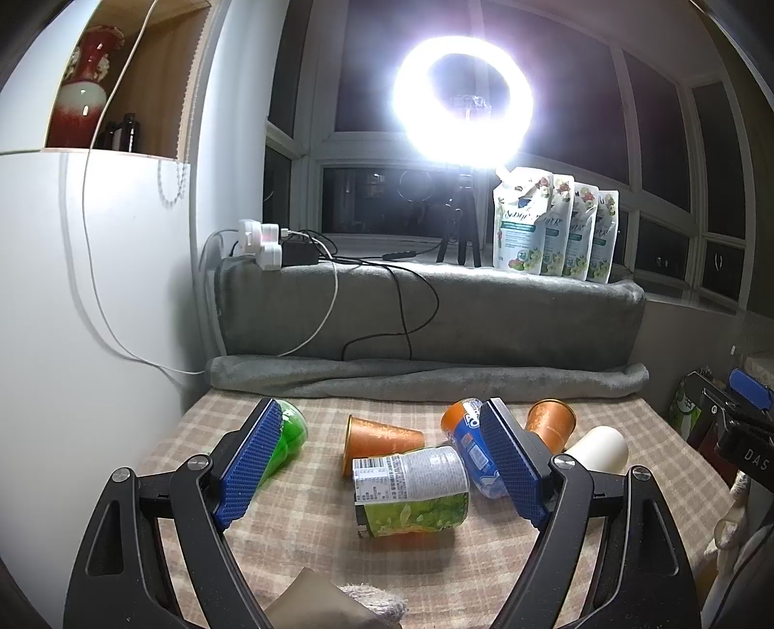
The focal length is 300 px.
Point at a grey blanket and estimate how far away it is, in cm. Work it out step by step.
Position in the image: (369, 379)
Edges: (427, 401), (428, 361)
Size in pixels = √((428 - 427)² + (401 - 361)²) = 40 px
Real size ≈ 6.4 cm
Depth = focal length · real size / size in pixels = 300 · 6.4 / 40 = 48.0 cm
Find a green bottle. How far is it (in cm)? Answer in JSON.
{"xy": [294, 424], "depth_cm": 31.2}
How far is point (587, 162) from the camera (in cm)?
101.9
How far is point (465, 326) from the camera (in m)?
0.463
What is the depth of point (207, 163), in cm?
43.2
